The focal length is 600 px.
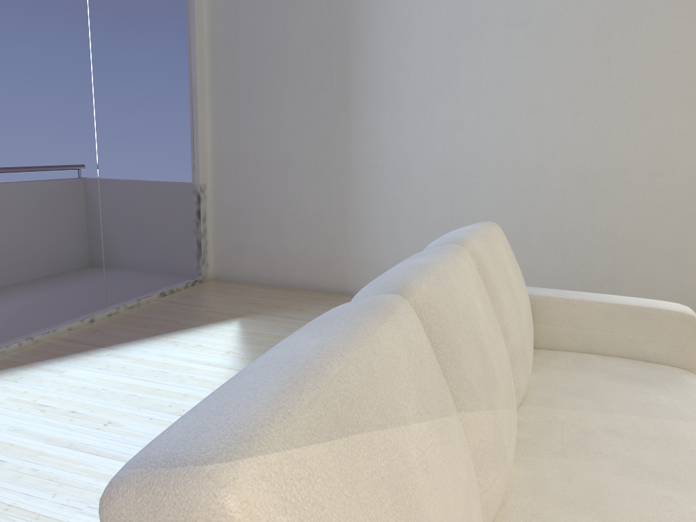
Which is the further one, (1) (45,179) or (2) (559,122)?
(2) (559,122)

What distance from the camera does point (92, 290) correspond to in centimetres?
370

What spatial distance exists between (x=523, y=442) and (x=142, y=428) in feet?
4.95

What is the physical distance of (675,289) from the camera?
12.1 ft

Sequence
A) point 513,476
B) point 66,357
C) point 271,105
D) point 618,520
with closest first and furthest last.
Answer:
1. point 618,520
2. point 513,476
3. point 66,357
4. point 271,105

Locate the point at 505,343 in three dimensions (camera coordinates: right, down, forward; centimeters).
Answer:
(43, 23, 164)

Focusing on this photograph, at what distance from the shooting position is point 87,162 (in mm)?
3571

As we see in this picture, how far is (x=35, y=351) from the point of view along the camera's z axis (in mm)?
3156

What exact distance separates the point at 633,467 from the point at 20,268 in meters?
3.03

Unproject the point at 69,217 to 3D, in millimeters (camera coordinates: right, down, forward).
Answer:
(-1607, -253, 3480)

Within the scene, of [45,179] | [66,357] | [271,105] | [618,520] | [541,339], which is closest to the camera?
[618,520]

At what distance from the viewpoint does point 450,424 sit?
3.11 feet

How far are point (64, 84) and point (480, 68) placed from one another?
250 centimetres

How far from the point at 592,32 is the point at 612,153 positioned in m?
0.73

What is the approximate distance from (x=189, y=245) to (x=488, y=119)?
7.77ft

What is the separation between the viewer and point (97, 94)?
11.8ft

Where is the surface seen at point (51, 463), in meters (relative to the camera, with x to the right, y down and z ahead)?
(-1.03, 0.70, 2.08)

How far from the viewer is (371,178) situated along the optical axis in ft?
14.0

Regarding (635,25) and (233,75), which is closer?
(635,25)

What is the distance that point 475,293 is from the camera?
4.53ft

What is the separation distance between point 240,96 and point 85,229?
1575mm

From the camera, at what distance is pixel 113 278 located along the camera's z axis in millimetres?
3862
